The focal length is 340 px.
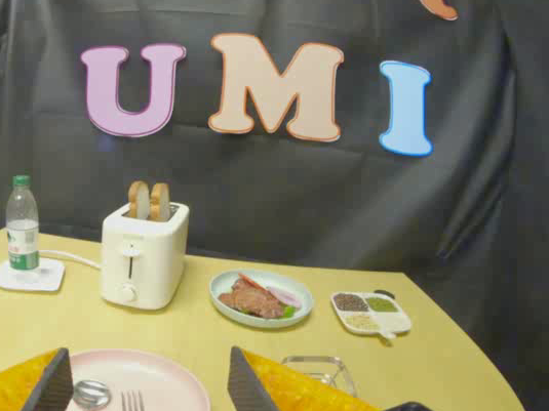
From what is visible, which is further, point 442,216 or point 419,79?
point 442,216

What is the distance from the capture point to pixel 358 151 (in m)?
0.906

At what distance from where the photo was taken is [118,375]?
1.111ft

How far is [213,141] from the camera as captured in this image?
0.843 metres

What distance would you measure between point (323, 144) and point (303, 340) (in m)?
0.571

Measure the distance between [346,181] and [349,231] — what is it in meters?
0.158

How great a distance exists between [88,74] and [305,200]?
707mm

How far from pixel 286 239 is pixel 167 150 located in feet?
1.386

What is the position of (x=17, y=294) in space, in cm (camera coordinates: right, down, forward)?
(-43.1, 18.0, 43.6)

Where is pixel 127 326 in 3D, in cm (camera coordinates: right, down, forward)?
(-22.0, 22.1, 46.0)

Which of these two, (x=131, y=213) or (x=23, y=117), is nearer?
(x=131, y=213)

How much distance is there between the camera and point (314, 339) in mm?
554

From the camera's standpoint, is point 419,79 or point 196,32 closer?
point 196,32

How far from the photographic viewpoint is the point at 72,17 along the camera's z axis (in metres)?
0.692

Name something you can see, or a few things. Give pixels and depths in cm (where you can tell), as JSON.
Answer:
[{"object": "small white coaster", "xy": [29, 278], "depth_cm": 47.2}, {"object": "water bottle", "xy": [23, 224]}, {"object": "wire cutlery holder", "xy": [320, 370]}, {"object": "pink plate", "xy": [171, 394], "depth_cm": 33.2}, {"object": "white toaster", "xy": [143, 255], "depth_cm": 48.3}]

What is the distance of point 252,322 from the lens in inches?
21.20

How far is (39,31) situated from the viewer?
679 millimetres

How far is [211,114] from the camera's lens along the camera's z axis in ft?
2.708
